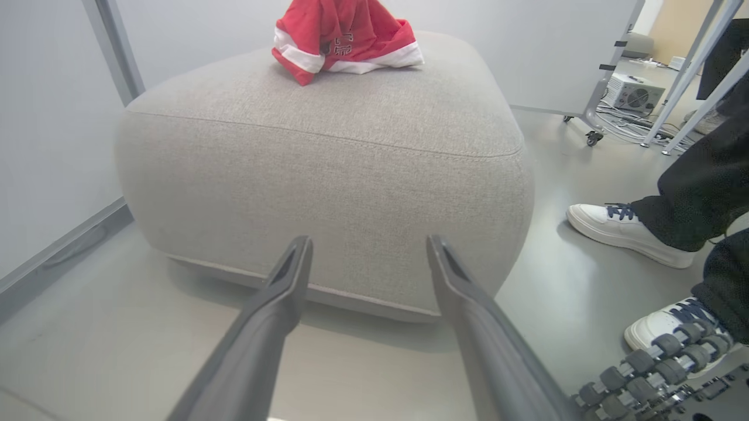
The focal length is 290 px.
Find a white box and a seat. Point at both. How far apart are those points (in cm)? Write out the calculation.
White box: at (635, 90), depth ≈ 144.7 cm
Seat: at (328, 175), depth ≈ 28.8 cm
Difference in the image plane ≈ 153.0 cm
Depth difference = 144.7 - 28.8 = 115.9 cm
Straight-line distance = √(difference in the image plane² + depth difference²) = √(153.0² + 115.9²) = 191.9 cm
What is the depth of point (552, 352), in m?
0.439
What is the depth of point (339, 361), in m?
0.412
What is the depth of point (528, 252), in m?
0.616
